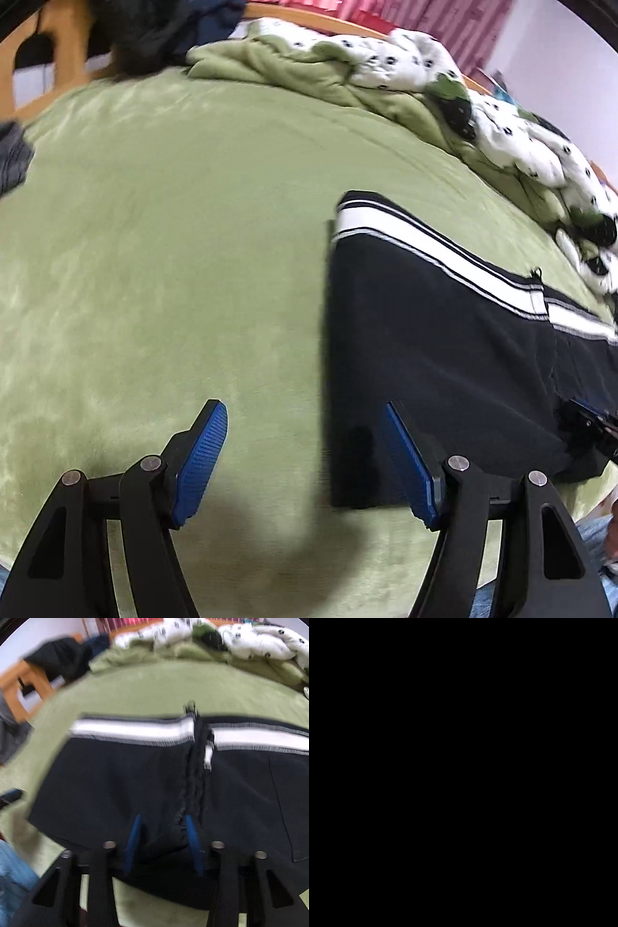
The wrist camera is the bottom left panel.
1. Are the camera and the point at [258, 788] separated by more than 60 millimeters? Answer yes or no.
Yes.
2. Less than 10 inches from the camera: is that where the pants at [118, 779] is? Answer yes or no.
Yes.
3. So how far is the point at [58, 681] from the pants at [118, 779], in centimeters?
106.7 centimeters.
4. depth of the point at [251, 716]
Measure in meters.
0.199 meters.
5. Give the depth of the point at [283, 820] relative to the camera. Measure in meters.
0.118 meters.
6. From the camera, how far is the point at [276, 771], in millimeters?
151 millimeters.
